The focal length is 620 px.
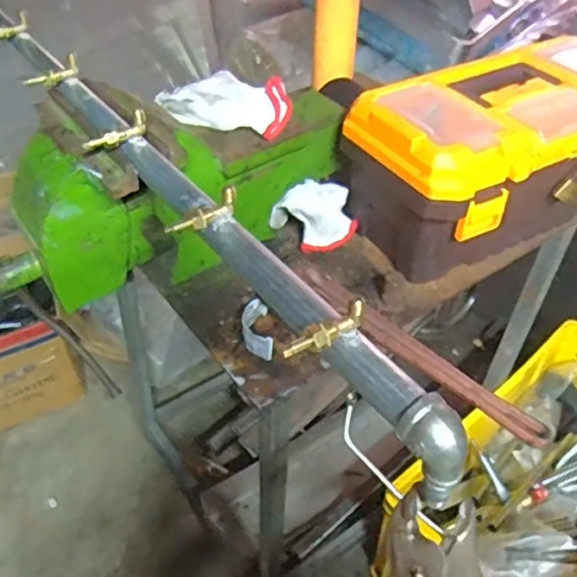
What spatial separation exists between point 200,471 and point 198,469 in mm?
46

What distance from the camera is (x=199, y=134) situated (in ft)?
2.457

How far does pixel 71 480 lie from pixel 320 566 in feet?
1.890

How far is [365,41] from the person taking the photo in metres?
1.720

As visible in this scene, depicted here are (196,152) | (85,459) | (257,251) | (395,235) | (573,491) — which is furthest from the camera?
(85,459)

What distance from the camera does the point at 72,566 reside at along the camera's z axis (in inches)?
48.10

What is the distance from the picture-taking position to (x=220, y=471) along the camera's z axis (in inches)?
54.90

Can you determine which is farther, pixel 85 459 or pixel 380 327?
pixel 85 459

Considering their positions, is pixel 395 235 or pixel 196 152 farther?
pixel 395 235

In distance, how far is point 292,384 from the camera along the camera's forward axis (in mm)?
699

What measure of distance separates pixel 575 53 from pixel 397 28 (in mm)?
900

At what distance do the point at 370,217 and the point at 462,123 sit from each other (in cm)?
17.3

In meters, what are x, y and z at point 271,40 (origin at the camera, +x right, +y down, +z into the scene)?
(-0.045, -0.659, 1.663)

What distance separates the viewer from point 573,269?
1.352 metres

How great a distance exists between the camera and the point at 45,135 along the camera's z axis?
66.8cm

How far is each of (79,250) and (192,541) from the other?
2.625ft

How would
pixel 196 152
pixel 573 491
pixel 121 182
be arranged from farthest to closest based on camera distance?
pixel 573 491, pixel 196 152, pixel 121 182

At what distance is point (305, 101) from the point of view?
2.717ft

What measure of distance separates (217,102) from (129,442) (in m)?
0.945

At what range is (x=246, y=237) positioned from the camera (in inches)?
20.09

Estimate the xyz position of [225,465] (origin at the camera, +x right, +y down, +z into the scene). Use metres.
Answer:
(-0.144, 0.400, 1.405)

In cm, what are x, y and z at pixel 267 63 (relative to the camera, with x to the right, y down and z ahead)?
(-5.6, -58.8, 163.7)

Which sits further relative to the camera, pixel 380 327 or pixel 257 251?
pixel 380 327
